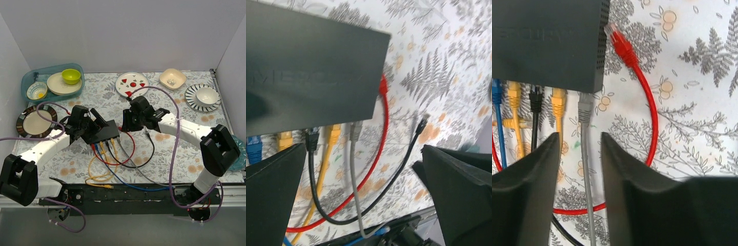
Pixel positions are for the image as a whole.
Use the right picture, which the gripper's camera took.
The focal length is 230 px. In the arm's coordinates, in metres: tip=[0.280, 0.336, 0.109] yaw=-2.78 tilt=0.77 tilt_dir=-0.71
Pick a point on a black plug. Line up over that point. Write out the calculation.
Black plug: pixel (535, 99)
Spot straight below the gripper: (620, 110)
Error right in the picture ~ -0.089 m
Error up in the picture ~ 0.007 m
Picture right, in the arm's axes = (cos(yaw), sin(yaw)) = (cos(-2.78), sin(-2.78)) = (-0.935, -0.354)
Picture up, in the arm's axes = (-sin(yaw), cos(yaw)) = (0.354, -0.935)
Move = error right * picture right + error up * picture up = -0.089 * (-0.935, -0.354) + 0.007 * (0.354, -0.935) = (0.086, 0.025) m
Goal = tip + move = (0.280, 0.336) + (0.086, 0.025) = (0.366, 0.361) m
Distance to move = sqrt(0.086**2 + 0.025**2) = 0.090 m
Lined up already (within 0.02 m)? 0.090 >= 0.02, so no
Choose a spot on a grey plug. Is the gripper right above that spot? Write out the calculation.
Grey plug: pixel (586, 106)
Spot straight below the gripper: (620, 110)
Error right in the picture ~ -0.029 m
Error up in the picture ~ 0.005 m
Picture right, in the arm's axes = (cos(yaw), sin(yaw)) = (cos(-2.78), sin(-2.78)) = (-0.935, -0.354)
Picture up, in the arm's axes = (-sin(yaw), cos(yaw)) = (0.354, -0.935)
Move = error right * picture right + error up * picture up = -0.029 * (-0.935, -0.354) + 0.005 * (0.354, -0.935) = (0.029, 0.006) m
Goal = tip + move = (0.280, 0.336) + (0.029, 0.006) = (0.309, 0.342) m
Distance to move = sqrt(0.029**2 + 0.006**2) = 0.030 m
Lined up (within 0.02 m)? 0.030 >= 0.02, so no
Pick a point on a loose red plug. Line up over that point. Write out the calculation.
Loose red plug: pixel (620, 42)
Spot straight below the gripper: (620, 110)
Error right in the picture ~ 0.002 m
Error up in the picture ~ 0.065 m
Picture right, in the arm's axes = (cos(yaw), sin(yaw)) = (cos(-2.78), sin(-2.78)) = (-0.935, -0.354)
Picture up, in the arm's axes = (-sin(yaw), cos(yaw)) = (0.354, -0.935)
Move = error right * picture right + error up * picture up = 0.002 * (-0.935, -0.354) + 0.065 * (0.354, -0.935) = (0.021, -0.061) m
Goal = tip + move = (0.280, 0.336) + (0.021, -0.061) = (0.301, 0.275) m
Distance to move = sqrt(0.021**2 + (-0.061)**2) = 0.065 m
Lined up already (within 0.02 m)? 0.065 >= 0.02, so no
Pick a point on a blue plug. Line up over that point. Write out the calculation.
Blue plug: pixel (495, 90)
Spot straight below the gripper: (620, 110)
Error right in the picture ~ -0.146 m
Error up in the picture ~ 0.015 m
Picture right, in the arm's axes = (cos(yaw), sin(yaw)) = (cos(-2.78), sin(-2.78)) = (-0.935, -0.354)
Picture up, in the arm's axes = (-sin(yaw), cos(yaw)) = (0.354, -0.935)
Move = error right * picture right + error up * picture up = -0.146 * (-0.935, -0.354) + 0.015 * (0.354, -0.935) = (0.142, 0.038) m
Goal = tip + move = (0.280, 0.336) + (0.142, 0.038) = (0.422, 0.374) m
Distance to move = sqrt(0.142**2 + 0.038**2) = 0.147 m
Lined up already (within 0.02 m)? 0.147 >= 0.02, so no
